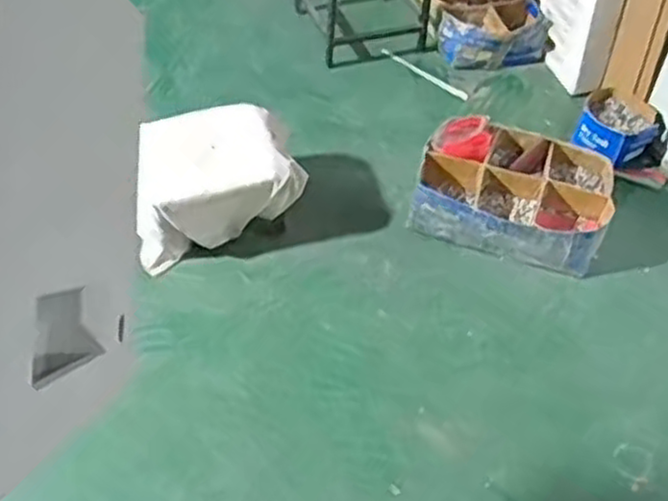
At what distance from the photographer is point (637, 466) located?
1.179 metres

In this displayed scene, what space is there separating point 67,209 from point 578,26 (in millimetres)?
1202

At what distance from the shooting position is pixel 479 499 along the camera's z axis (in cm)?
112.0

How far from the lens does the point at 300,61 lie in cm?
185.7

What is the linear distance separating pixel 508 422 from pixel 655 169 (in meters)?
0.711

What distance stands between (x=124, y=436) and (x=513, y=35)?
1228mm

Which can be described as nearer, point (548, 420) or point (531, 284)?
point (548, 420)

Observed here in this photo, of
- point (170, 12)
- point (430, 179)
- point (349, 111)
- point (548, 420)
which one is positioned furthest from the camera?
point (170, 12)

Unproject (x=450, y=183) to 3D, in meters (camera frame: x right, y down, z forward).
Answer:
(0.232, -0.134, 1.498)

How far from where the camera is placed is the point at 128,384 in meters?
1.232

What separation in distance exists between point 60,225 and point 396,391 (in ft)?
2.029

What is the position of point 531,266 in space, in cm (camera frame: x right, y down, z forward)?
(37.5, 3.1, 141.9)

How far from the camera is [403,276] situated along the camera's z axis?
4.633 ft

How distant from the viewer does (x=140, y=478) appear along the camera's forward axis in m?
1.137

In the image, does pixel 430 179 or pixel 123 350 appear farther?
pixel 430 179

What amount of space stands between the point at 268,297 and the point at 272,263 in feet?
0.270

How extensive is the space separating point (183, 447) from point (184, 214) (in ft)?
1.289

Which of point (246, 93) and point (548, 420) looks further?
point (246, 93)

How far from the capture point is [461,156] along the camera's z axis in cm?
145.7

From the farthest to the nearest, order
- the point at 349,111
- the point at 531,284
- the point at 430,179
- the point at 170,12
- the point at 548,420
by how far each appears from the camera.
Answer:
the point at 170,12, the point at 349,111, the point at 430,179, the point at 531,284, the point at 548,420

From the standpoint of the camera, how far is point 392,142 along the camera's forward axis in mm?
1657

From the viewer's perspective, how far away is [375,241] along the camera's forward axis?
1.458 metres

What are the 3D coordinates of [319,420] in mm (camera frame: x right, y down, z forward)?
(-22, 268, 1211)
